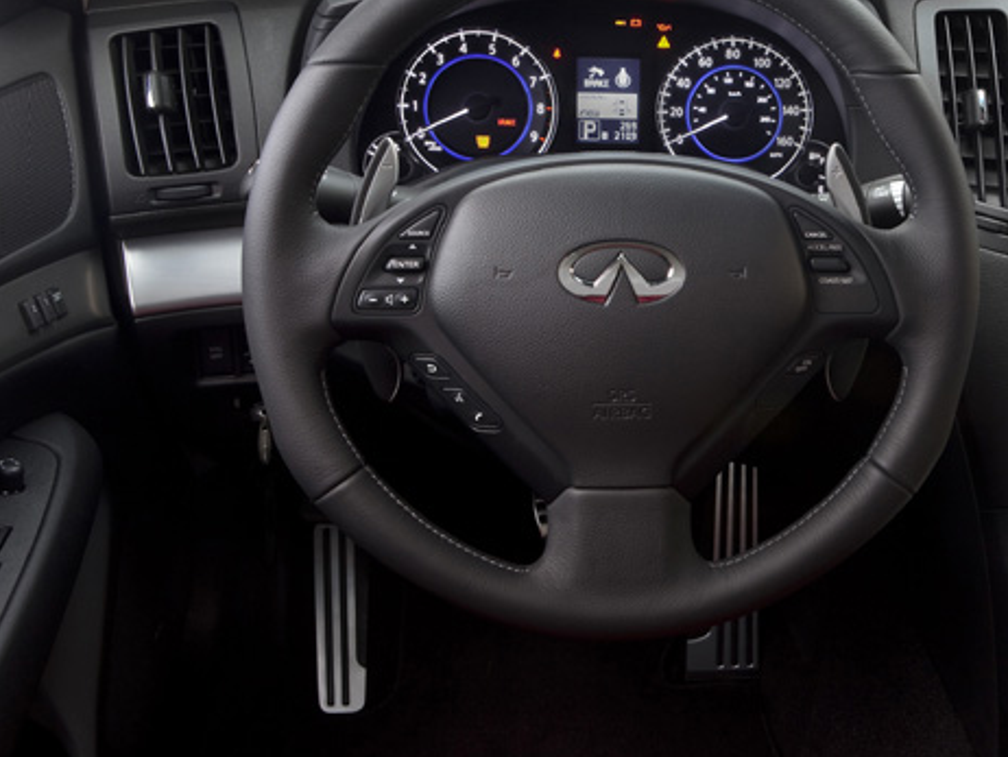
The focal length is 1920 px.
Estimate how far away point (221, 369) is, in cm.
122.3
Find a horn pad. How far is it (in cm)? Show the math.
Location: (618, 306)
Endpoints: (426, 293), (806, 315)
Size in pixels = √((806 − 426)² + (315 − 293)²) = 381 px
True size ≈ 19.3 cm
Distance from the camera = focal length × true size ÷ size in pixels = 1920 × 19.3 ÷ 381 = 97.3 cm
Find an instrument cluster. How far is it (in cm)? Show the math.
Location: (605, 90)
Endpoints: (382, 86), (832, 94)
Size in pixels = √((832 − 382)² + (94 − 86)²) = 450 px
True size ≈ 27.5 cm
Distance from the camera = focal length × true size ÷ size in pixels = 1920 × 27.5 ÷ 450 = 117.3 cm
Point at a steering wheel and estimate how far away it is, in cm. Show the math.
Location: (612, 302)
Endpoints: (245, 282), (972, 315)
Size in pixels = √((972 − 245)² + (315 − 282)²) = 728 px
True size ≈ 37.0 cm
Distance from the camera = focal length × true size ÷ size in pixels = 1920 × 37.0 ÷ 728 = 97.6 cm
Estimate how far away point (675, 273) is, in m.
0.98
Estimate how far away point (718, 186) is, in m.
0.99
